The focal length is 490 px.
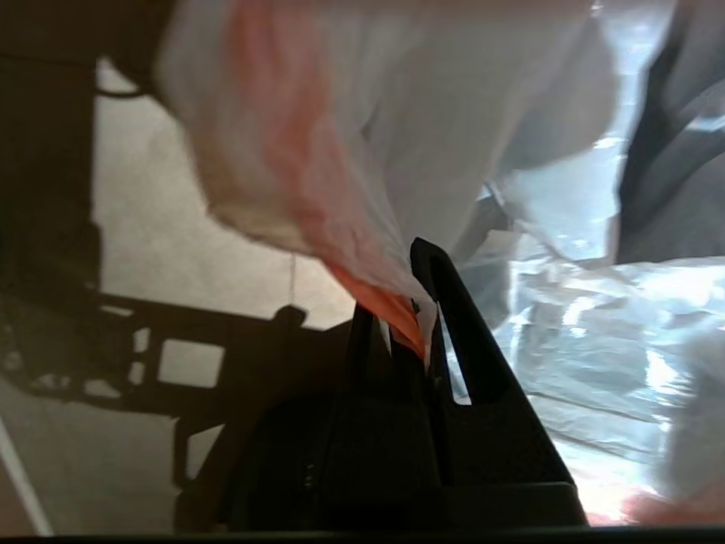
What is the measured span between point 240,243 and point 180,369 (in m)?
0.189

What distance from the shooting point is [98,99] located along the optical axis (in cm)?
41.0

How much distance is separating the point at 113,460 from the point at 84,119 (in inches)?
18.13

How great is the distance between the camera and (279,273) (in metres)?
0.513

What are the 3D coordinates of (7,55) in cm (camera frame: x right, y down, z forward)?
(-28.1, -17.1, 38.8)

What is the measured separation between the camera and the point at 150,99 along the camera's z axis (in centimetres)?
41.3

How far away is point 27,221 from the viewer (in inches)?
18.19

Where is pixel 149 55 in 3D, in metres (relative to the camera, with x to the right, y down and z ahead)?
(-0.173, -0.175, 0.397)

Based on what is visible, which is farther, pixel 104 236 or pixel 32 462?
pixel 32 462

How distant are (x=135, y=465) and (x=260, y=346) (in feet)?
0.917

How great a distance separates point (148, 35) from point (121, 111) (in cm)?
6.7

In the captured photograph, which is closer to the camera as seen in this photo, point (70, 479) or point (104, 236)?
point (104, 236)

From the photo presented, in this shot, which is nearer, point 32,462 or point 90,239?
point 90,239

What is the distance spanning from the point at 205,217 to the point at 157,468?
39.6 cm

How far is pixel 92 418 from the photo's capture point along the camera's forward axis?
23.96 inches

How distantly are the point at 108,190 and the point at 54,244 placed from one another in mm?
86

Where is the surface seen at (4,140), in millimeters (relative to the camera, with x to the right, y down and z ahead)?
(-310, -113, 422)

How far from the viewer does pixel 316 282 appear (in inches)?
20.53

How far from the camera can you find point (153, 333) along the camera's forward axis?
21.39 inches

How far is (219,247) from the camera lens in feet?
1.615

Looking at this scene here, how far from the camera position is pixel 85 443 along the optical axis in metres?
0.631
